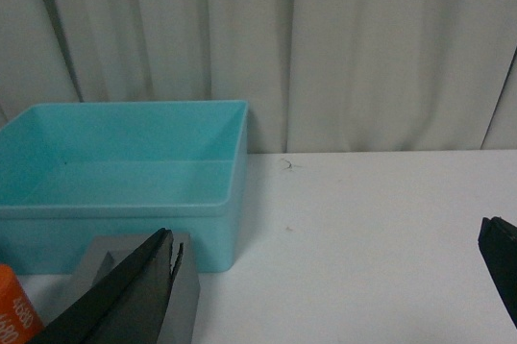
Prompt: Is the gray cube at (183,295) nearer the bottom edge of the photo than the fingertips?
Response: Yes.

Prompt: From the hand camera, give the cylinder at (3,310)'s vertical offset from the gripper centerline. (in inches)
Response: Down 7.7 inches.

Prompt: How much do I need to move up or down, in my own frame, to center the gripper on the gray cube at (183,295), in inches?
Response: Down 7.8 inches.

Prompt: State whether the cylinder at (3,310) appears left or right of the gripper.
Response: Left.

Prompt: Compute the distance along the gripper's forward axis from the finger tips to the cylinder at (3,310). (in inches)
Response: Roughly 4.7 inches.

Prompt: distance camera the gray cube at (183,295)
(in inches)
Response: Roughly 12.6 inches.

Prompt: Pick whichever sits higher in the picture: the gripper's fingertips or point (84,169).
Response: Point (84,169).

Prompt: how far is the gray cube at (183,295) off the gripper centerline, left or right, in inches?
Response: Left 3.6 inches.

